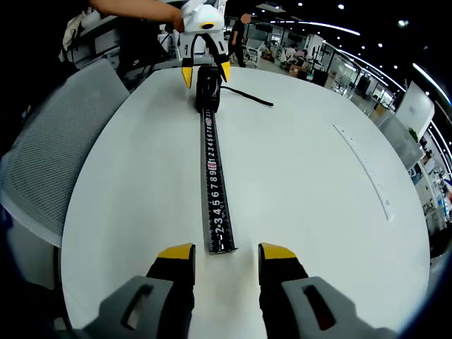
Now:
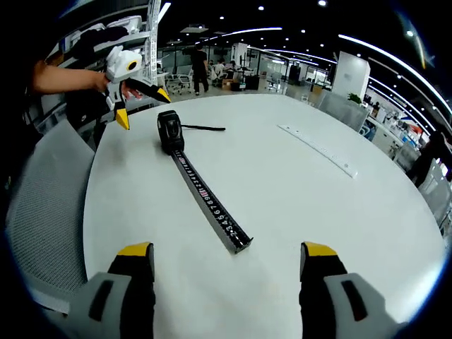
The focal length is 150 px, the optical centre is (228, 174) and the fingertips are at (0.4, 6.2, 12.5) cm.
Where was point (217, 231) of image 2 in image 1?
[204, 218]
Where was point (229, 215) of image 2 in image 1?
[227, 204]
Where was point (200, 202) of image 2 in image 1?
[203, 175]
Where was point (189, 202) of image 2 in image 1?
[192, 170]
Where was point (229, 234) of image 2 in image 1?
[213, 229]
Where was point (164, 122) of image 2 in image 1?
[203, 76]
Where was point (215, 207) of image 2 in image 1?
[215, 187]
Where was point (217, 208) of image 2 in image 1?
[217, 190]
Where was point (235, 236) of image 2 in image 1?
[219, 234]
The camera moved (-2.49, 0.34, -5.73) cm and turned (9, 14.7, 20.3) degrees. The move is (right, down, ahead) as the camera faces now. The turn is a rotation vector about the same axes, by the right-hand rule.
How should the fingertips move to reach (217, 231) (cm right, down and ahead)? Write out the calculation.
Match in image 1: (204, 218)
Lens distortion: small
Without the rotation = (204, 218) rotated by (-9, -14.7, -20.3) degrees = (184, 262)
Parallax in x = 184 − 217 = -33 px
Pixels from centre = 184 − 228 = -44 px
Depth = (focal length × move right − pixels from centre × move ahead) / parallax = (150 × (-2.49) − (-44) × (-5.73)) / (-33) = (-373.5 − 252.12) / (-33) = -625.62 / (-33) = 19.0 cm
Right of the camera ≈ -1.4 cm
Down from the camera ≈ 7.6 cm
Offset = (right, down, depth) − fingertips = (-1.4, 7.6, 19.0) − (0.4, 6.2, 12.5) = (-1.8, 1.4, 6.5) cm
Would the fingertips close on that exact spot? no
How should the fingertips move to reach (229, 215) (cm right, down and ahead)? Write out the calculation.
Match in image 1: (227, 204)
Lens distortion: small
Without the rotation = (227, 204) rotated by (-9, -14.7, -20.3) degrees = (203, 236)
Parallax in x = 203 − 229 = -26 px
Pixels from centre = 203 − 228 = -25 px
Depth = (focal length × move right − pixels from centre × move ahead) / parallax = (150 × (-2.49) − (-25) × (-5.73)) / (-26) = (-373.5 − 143.25) / (-26) = -516.75 / (-26) = 19.9 cm
Right of the camera = (x − centre x) × depth / focal length = (229 − 228) × 19.9 / 150 = 0.1 cm
Down from the camera = (y − centre y) × depth / focal length = (215 − 174) × 19.9 / 150 = 5.4 cm
Offset = (right, down, depth) − fingertips = (0.1, 5.4, 19.9) − (0.4, 6.2, 12.5) = (-0.3, -0.8, 7.4) cm
Would the fingertips close on that exact spot? no
